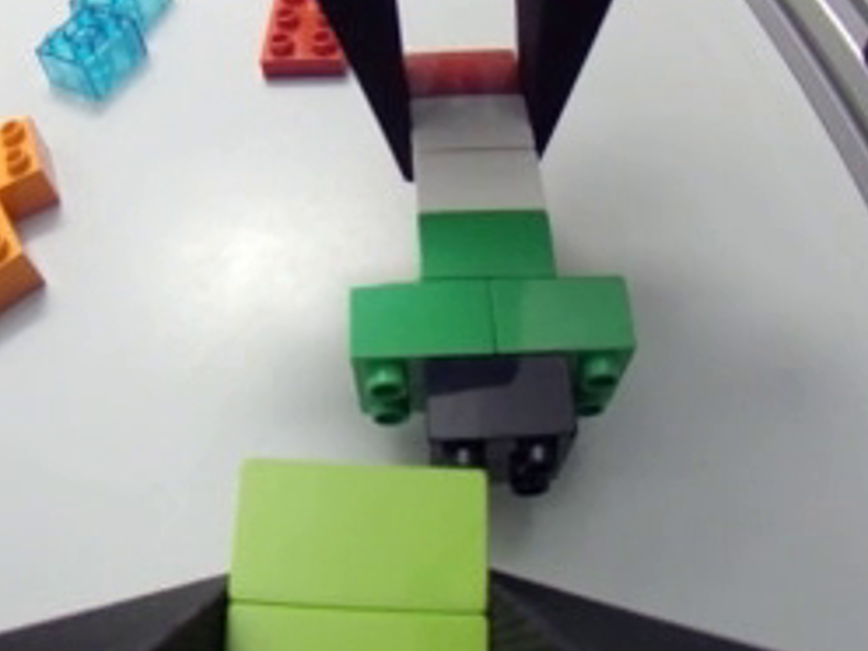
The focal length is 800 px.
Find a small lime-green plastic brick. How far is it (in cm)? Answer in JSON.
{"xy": [358, 530], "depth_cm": 10.0}
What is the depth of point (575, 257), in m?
0.239
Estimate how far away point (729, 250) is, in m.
0.235
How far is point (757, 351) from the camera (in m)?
0.219
